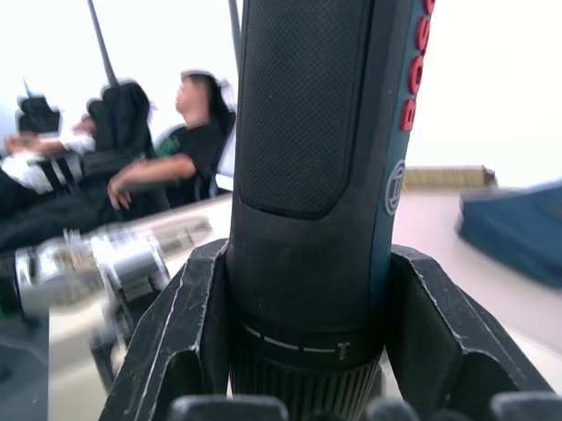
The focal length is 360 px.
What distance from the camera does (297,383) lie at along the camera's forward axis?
0.073m

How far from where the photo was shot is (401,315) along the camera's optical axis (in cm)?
7.3

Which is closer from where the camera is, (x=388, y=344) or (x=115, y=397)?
(x=115, y=397)

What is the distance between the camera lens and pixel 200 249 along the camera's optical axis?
0.083 m

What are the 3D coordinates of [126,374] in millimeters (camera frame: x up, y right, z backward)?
(-25, -24, -54)

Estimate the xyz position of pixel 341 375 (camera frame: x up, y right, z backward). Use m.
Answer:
(-0.034, 0.013, -0.073)

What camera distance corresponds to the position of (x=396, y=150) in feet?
0.209

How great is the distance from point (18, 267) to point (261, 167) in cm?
36.1

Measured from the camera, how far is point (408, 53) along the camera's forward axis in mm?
60

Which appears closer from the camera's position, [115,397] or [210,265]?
[115,397]

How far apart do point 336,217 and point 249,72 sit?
0.030 metres

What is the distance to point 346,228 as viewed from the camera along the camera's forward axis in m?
0.063

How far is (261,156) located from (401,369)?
0.051m

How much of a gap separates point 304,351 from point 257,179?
3.5 centimetres

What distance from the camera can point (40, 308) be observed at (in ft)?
1.073

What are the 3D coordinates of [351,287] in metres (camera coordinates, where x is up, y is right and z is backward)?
(-0.015, 0.013, -0.068)

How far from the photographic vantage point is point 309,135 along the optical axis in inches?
2.38

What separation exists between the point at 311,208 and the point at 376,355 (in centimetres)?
3.9

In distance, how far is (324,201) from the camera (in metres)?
0.062

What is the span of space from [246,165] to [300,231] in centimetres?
1.6
